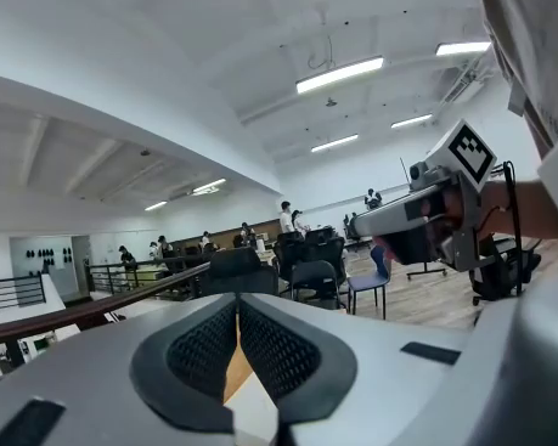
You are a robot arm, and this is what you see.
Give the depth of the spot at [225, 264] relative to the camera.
1.20 m
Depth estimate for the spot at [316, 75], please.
1.82 m
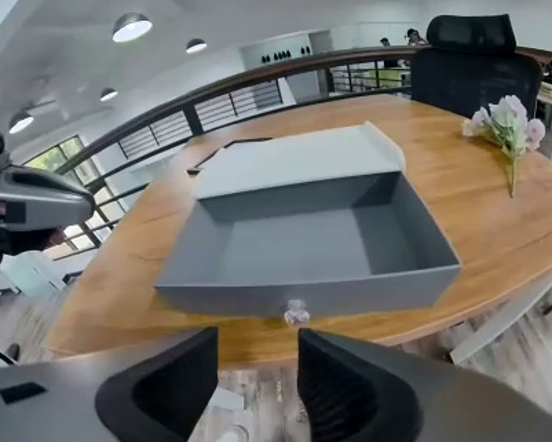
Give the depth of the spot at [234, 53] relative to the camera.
4.90 m
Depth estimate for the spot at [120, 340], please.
0.17 m
